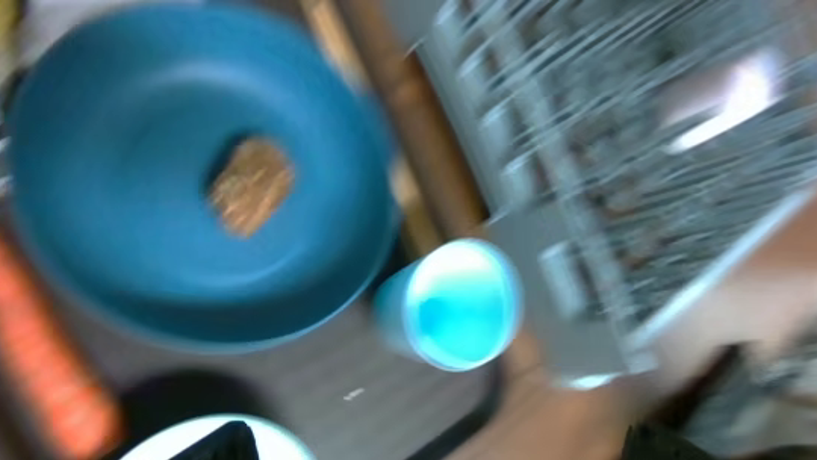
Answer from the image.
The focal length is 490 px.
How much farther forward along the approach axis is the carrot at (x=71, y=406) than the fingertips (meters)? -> 0.122
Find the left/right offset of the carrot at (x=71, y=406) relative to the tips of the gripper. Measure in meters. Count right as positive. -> -0.189
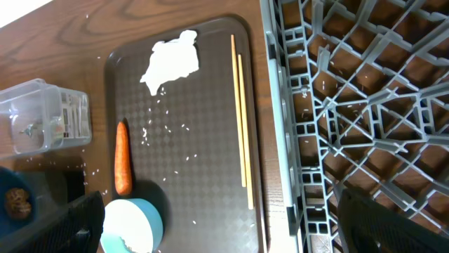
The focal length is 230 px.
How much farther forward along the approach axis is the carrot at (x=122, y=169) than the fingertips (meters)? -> 0.276
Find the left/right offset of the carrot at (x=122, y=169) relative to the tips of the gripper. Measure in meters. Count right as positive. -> -0.187
